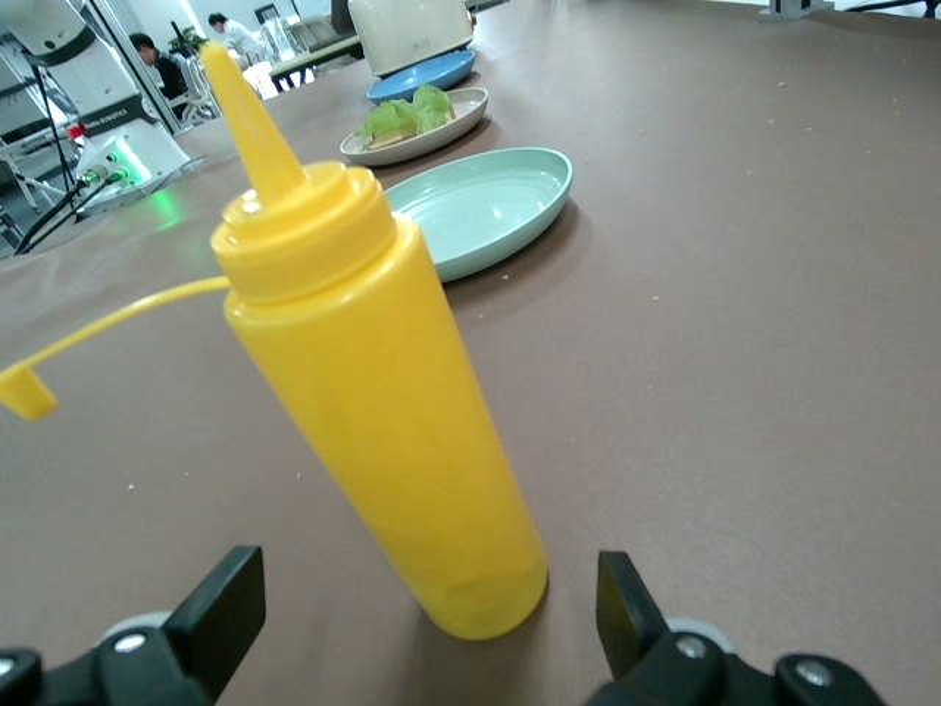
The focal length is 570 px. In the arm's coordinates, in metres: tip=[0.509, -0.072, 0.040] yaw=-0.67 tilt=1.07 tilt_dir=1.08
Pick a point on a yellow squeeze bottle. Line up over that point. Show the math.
Yellow squeeze bottle: pixel (375, 405)
Spot straight below the gripper: (436, 562)
Gap right in the picture ≈ 0.009 m, after correcting for the viewing angle (in raw pixels, the point is left of the landing spot)
Gap up in the picture ≈ 0.000 m
Picture right, in the arm's axes = (cos(yaw), sin(yaw)) = (cos(-0.67), sin(-0.67)) = (0.784, -0.621)
Picture up, in the arm's axes = (-sin(yaw), cos(yaw)) = (0.621, 0.784)
Move = gap right × picture right + gap up × picture up = 0.009 × (0.784, -0.621) + 0.000 × (0.621, 0.784) = (0.007, -0.006) m
New position = tip + move = (0.509, -0.072) + (0.007, -0.006) = (0.516, -0.078) m
Length of the move = √(0.007² + (-0.006)²) = 0.009 m
Lined up before moving (within 0.02 m)? 0.009 < 0.02, so yes
